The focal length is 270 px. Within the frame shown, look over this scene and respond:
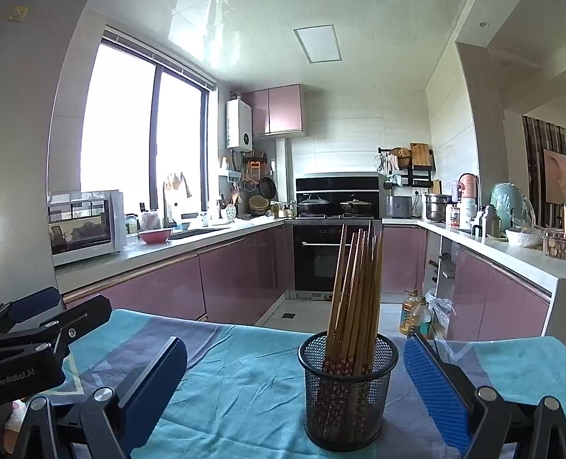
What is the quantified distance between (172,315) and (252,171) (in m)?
2.174

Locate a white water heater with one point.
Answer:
[238,125]

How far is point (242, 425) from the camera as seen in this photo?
223 mm

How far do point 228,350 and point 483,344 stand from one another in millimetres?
413

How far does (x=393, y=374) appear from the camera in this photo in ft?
0.936

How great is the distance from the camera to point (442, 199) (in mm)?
1818

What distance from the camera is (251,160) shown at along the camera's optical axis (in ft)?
9.623

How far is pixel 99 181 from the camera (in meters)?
1.323

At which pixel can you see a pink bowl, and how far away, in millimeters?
(154,235), 1178 millimeters

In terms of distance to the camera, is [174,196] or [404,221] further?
[404,221]

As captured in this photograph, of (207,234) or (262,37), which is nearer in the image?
(207,234)

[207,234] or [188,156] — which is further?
[188,156]

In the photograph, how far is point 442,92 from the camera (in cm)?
190.6

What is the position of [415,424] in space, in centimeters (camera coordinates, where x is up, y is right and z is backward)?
(-19.7, 13.7, -19.5)

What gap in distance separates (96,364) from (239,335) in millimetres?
255

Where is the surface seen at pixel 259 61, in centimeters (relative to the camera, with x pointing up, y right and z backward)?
(156.4, -22.4, -210.7)

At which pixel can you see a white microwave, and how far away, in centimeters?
(83, 227), 77.3 centimeters

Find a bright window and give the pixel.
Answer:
[139,137]

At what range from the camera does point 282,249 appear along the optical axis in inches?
99.46

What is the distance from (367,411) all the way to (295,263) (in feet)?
7.782

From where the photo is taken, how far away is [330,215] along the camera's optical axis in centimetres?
261.5
